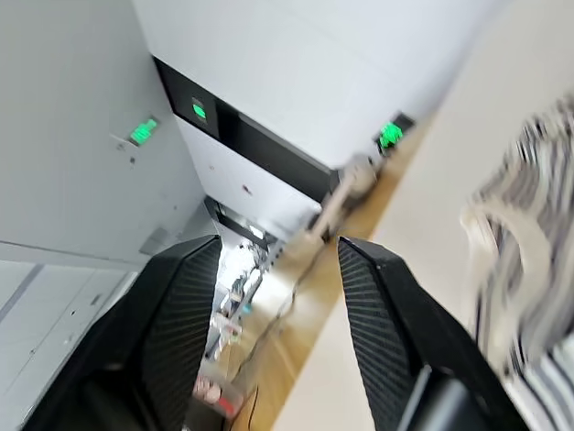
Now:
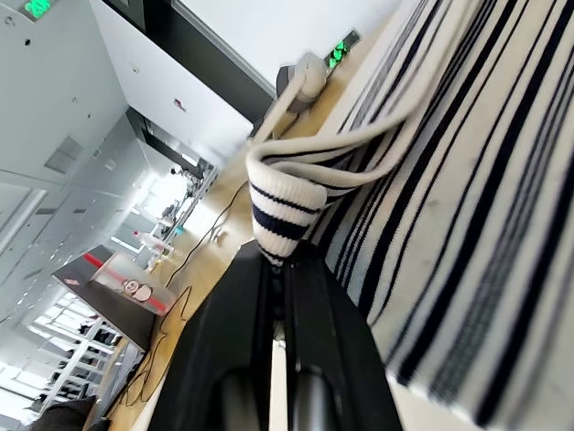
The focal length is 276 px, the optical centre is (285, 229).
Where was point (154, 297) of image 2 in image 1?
[223, 397]
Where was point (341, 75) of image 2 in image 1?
[392, 168]
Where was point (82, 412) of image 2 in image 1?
out of view
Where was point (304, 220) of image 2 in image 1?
moved
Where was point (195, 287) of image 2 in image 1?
[262, 392]
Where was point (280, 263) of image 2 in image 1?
moved
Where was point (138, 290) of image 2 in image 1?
[209, 390]
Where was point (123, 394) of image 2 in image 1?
out of view
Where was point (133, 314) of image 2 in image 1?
[203, 417]
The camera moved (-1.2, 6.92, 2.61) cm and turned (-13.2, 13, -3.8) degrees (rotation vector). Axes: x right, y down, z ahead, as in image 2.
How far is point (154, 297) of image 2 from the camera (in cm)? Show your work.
In image 1: (223, 397)
Lens distortion: small
Without the rotation = (223, 397) rotated by (13.2, -13, 3.8) degrees = (154, 323)
Disparity in y = 323 - 297 = 26 px
Pixels from centre = 323 - 229 = 94 px
Depth = (focal length * move down - pixels from centre * move ahead) / disparity = (276 * 6.92 - 94 * 2.61) / 26 = (1909.92 - 245.34) / 26 = 1664.58 / 26 = 64.0 cm
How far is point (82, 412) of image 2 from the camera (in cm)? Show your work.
In image 1: out of view, so can't triangulate
Estimated depth ~ 71.0 cm
